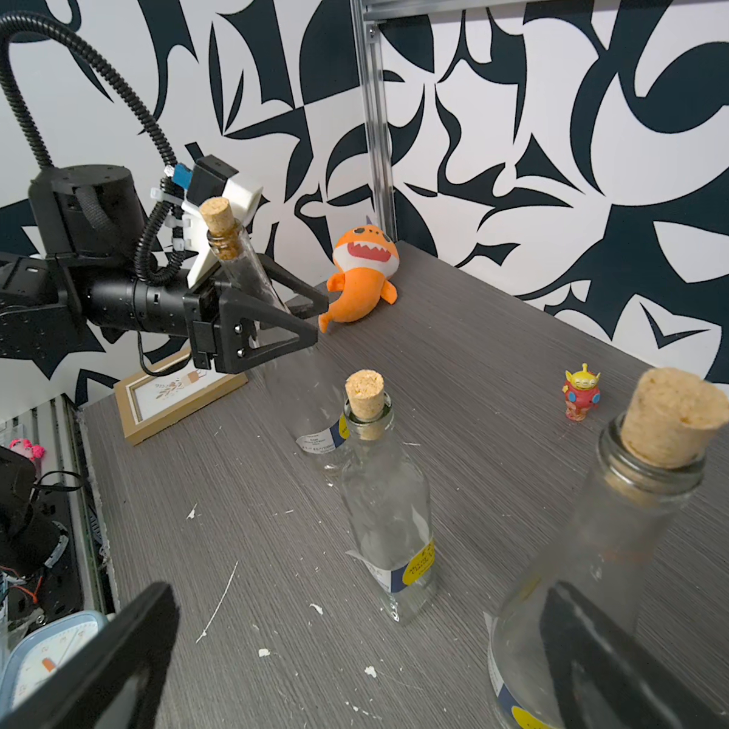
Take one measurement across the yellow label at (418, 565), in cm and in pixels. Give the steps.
Real span ≈ 3.4 cm
Edges: (403, 582), (434, 550)
Span in pixels = √((434 − 403)² + (582 − 550)²) = 45 px
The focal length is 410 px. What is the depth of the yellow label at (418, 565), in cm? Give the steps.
Distance = focal length × real span / span in pixels = 410 × 3.4 / 45 = 31.0 cm
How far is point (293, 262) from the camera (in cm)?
84.9
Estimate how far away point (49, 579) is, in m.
0.469
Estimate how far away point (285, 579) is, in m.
0.438
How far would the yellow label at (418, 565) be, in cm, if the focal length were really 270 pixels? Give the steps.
Distance = focal length × real span / span in pixels = 270 × 3.4 / 45 = 20.4 cm
